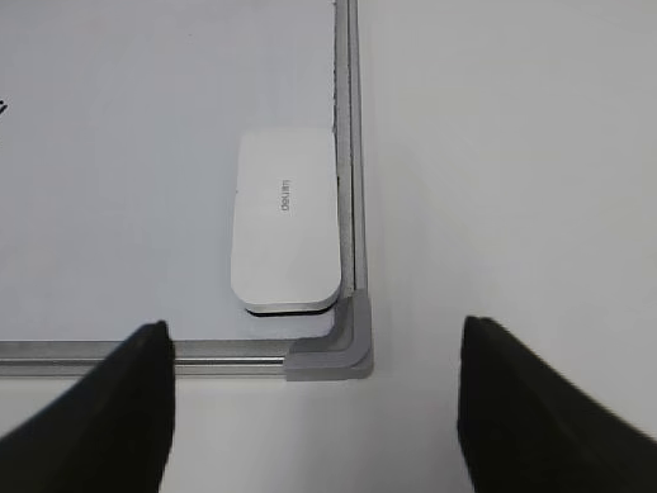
Q: Quick one: depth of pixel <310, 304>, in inches?
A: Approx. 13 inches
Q: How far off is the eraser located at <286, 219> from whoever took this picture, in inches?
A: Approx. 15 inches
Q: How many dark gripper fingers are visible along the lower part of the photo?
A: Two dark gripper fingers are visible.
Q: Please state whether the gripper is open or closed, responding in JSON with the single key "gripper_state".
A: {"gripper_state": "open"}
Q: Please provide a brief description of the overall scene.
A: The photo shows the corner of a whiteboard-like panel with a metallic frame and a grey corner piece, set against a plain pale surface. A white, rounded rectangular object with small printed lettering rests on the panel near the corner.
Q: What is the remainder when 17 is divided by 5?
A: The remainder is 2.
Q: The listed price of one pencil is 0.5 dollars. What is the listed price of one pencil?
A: The listed price of one pencil is 0.5 dollars.
